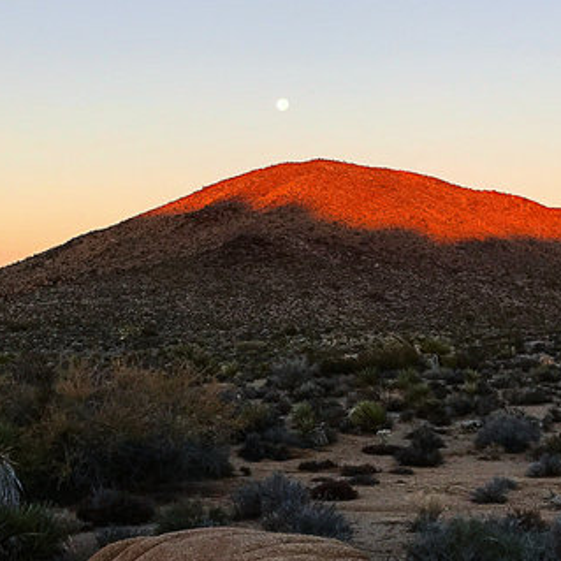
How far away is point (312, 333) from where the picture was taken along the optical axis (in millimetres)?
50227

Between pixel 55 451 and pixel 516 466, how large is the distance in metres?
7.57

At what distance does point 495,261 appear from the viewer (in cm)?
7751

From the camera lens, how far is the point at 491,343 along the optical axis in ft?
132

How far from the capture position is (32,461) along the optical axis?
13.1m

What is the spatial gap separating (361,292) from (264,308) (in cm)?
846

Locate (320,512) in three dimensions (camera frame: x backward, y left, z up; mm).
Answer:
(-10778, -449, -2583)

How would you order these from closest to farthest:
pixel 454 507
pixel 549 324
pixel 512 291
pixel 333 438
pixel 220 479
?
pixel 454 507 < pixel 220 479 < pixel 333 438 < pixel 549 324 < pixel 512 291

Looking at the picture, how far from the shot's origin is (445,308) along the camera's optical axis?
213 ft

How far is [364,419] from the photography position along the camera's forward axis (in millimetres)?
20118

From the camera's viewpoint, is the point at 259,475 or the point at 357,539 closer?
the point at 357,539

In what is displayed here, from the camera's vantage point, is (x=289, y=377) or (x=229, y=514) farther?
(x=289, y=377)

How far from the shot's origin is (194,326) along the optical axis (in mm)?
54860

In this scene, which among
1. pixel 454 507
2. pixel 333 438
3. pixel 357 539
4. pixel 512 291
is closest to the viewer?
pixel 357 539

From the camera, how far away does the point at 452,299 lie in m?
67.5

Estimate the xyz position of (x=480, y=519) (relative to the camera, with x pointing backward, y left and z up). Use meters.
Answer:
(-10.20, -2.13, -2.55)

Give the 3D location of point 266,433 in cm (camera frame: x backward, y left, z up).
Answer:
(-1833, 26, -288)

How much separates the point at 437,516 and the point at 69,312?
5170cm

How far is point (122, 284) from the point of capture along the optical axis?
68.6 meters

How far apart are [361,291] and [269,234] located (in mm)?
12218

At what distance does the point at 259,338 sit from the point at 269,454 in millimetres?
30646

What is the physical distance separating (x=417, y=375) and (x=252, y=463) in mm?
10668

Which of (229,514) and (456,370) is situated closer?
(229,514)
